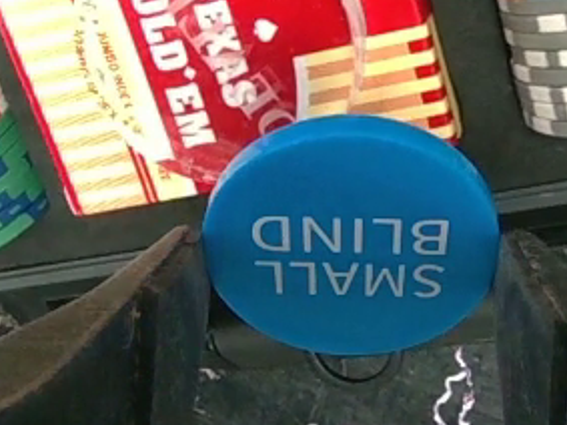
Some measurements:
> How much jaw opening does the blue small-blind button at [349, 209] require (millimetres)?
48
> How far off is the blue small-blind button at [349, 209] from whoever took this picture (millimetres)?
140
